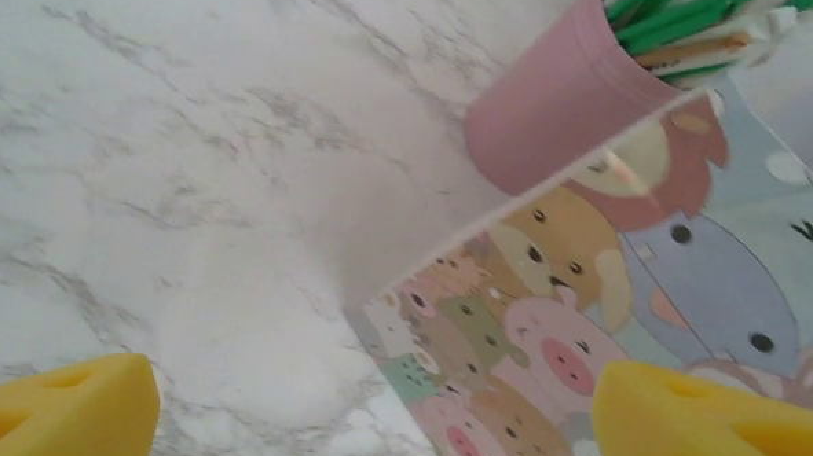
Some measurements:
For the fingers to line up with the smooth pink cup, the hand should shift one hundred twenty-seven millimetres right.
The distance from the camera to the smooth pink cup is three hundred forty-seven millimetres.
